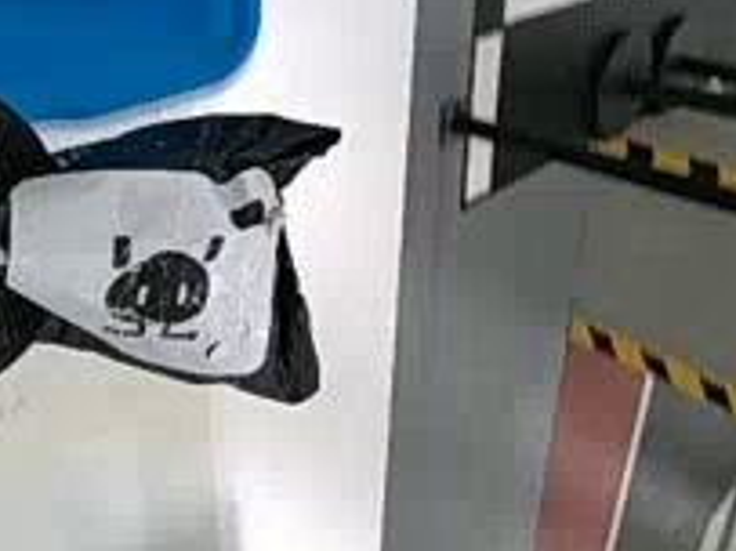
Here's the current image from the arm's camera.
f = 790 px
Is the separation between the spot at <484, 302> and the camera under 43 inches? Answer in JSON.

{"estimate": false}

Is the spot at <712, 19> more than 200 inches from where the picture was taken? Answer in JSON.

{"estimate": false}

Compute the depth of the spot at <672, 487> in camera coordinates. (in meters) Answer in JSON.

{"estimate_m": 4.665}

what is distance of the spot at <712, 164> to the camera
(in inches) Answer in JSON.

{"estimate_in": 91.3}

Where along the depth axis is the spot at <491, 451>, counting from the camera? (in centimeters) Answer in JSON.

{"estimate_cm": 270.8}

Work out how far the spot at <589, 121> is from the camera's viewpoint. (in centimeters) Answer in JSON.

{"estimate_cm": 237.3}

